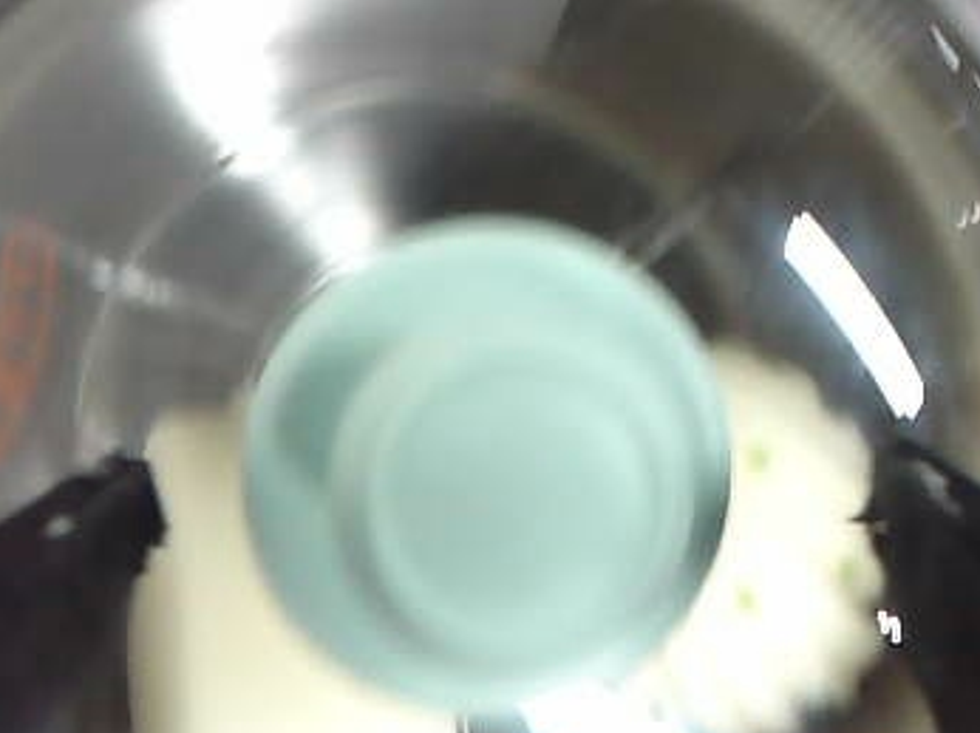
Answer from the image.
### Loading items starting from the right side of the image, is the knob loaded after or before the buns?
after

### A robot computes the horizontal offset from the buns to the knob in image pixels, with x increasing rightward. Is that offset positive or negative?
negative

